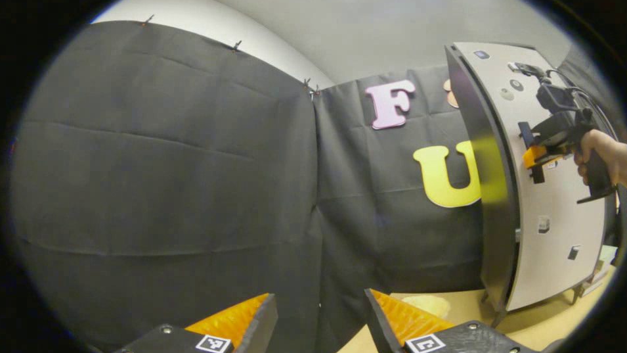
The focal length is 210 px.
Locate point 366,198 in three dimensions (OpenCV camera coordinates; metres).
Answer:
(0.235, 0.109, 0.912)

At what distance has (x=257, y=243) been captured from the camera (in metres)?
0.700

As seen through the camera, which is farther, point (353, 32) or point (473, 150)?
point (353, 32)

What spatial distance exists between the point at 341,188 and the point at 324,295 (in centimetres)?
62.2

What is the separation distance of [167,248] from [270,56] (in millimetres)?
1773

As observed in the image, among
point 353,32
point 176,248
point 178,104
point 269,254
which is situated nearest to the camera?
point 176,248

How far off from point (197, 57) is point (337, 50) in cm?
190.2

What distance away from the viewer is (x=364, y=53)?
1.986m

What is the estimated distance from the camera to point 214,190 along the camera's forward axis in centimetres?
61.6

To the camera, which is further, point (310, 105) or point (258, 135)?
point (310, 105)

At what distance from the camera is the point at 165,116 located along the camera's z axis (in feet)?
1.638

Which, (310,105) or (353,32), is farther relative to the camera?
(353,32)

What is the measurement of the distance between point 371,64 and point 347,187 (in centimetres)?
210.5

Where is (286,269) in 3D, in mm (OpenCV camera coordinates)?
(-112, 428, 770)

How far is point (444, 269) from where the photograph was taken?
643 millimetres

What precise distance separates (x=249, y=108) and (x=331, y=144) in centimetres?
46.3

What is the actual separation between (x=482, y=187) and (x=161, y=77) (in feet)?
3.653

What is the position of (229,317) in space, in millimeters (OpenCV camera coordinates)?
(-54, 98, 95)

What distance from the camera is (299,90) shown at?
1146 mm

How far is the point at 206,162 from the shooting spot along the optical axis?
0.611m

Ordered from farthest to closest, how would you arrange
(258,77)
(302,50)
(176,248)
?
1. (302,50)
2. (258,77)
3. (176,248)

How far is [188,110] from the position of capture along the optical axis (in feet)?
1.878

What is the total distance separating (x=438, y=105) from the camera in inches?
33.25
